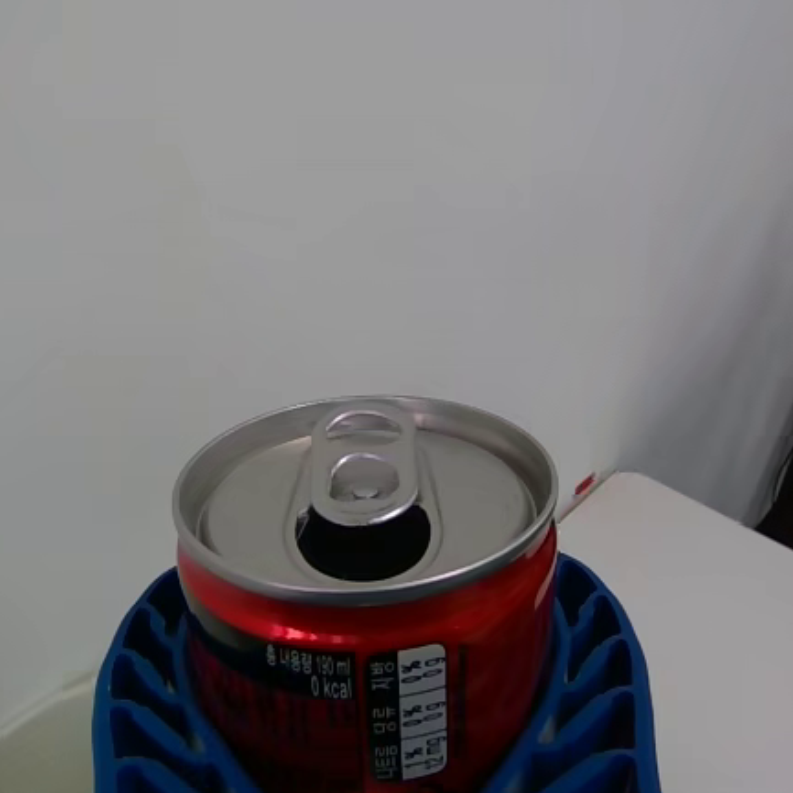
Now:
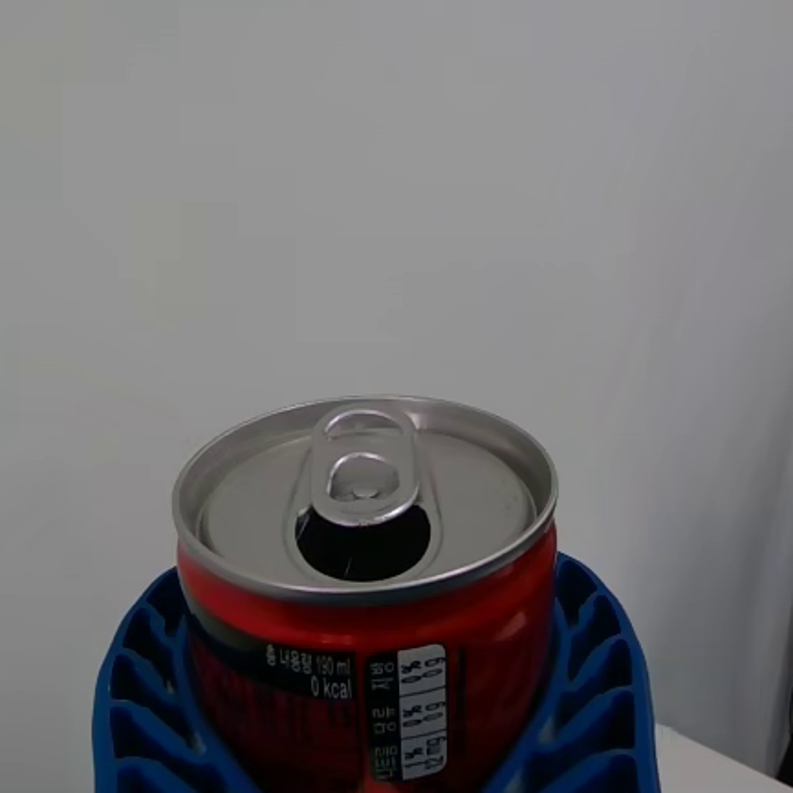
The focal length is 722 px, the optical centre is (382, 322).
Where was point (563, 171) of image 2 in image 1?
[618, 128]
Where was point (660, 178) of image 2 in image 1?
[696, 113]
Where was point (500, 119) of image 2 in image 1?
[577, 108]
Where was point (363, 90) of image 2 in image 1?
[493, 114]
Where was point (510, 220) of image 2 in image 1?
[576, 169]
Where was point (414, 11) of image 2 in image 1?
[528, 59]
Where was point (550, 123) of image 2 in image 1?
[612, 99]
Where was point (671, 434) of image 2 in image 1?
[681, 290]
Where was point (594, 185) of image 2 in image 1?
[641, 132]
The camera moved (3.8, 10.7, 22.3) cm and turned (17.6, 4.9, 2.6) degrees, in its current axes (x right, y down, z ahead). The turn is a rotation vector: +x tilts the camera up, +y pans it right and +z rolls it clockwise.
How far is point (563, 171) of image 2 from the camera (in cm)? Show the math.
Match in image 1: (618, 128)
Lens distortion: small
Corrected for the turn = (618, 128) rotated by (-17.6, -4.9, -2.6) degrees = (541, 348)
Parallax in y = 348 - 171 = 177 px
Pixels from centre = 348 - 322 = 26 px
Depth = (focal length * move down - pixels from centre * move ahead) / parallax = (722 * 10.7 - 26 * 22.3) / 177 = (7725.4 - 579.8) / 177 = 7145.6 / 177 = 40.4 cm
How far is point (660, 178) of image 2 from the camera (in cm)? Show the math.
Match in image 1: (696, 113)
Lens distortion: small
Corrected for the turn = (696, 113) rotated by (-17.6, -4.9, -2.6) degrees = (610, 332)
Parallax in y = 332 - 178 = 154 px
Pixels from centre = 332 - 322 = 10 px
Depth = (focal length * move down - pixels from centre * move ahead) / parallax = (722 * 10.7 - 10 * 22.3) / 154 = (7725.4 - 223) / 154 = 7502.4 / 154 = 48.7 cm
